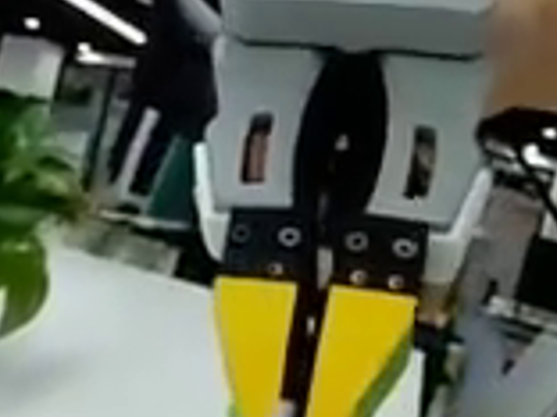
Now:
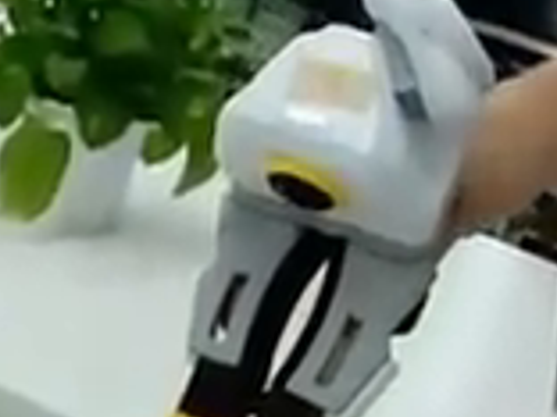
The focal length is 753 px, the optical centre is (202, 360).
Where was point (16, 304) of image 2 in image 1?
out of view
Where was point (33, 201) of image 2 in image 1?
out of view
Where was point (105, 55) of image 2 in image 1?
out of view
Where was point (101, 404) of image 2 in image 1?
out of view
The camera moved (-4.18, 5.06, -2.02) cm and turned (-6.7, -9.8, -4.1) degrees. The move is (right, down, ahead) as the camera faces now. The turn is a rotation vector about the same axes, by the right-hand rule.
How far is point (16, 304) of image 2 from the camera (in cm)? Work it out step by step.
In image 1: out of view, so can't triangulate
Depth ≈ 53.2 cm
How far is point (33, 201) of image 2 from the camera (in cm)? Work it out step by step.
In image 1: out of view, so can't triangulate
Depth ≈ 67.7 cm
